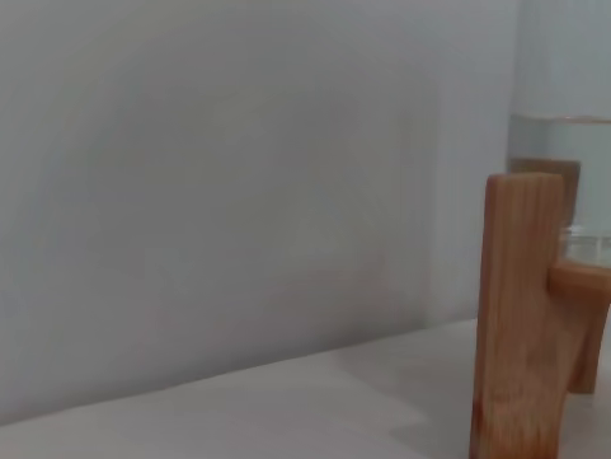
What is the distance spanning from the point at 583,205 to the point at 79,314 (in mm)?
271

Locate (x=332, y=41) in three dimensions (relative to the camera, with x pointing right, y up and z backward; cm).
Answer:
(1.7, 12.0, -49.6)

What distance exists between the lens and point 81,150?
0.418 metres

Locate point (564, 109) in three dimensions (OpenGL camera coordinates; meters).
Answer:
(0.124, 0.057, -0.373)

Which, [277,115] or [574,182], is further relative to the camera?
[277,115]

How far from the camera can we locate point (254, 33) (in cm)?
46.3

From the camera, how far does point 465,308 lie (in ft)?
2.017

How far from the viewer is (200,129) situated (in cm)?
45.4

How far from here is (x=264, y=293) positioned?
50.2 centimetres

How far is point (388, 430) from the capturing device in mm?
410

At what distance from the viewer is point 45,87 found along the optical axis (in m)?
0.401

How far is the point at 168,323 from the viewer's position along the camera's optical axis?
0.465m

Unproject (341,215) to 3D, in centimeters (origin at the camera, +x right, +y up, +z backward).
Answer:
(2.4, 1.0, -52.6)

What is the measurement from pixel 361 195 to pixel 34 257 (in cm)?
22.2

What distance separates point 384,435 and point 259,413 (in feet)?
0.229

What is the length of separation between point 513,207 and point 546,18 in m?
0.110

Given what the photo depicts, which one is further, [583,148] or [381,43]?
[381,43]

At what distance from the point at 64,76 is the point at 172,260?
0.121m

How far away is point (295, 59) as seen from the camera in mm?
483

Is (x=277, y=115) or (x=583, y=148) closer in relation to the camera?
(x=583, y=148)

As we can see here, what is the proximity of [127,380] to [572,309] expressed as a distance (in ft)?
0.832
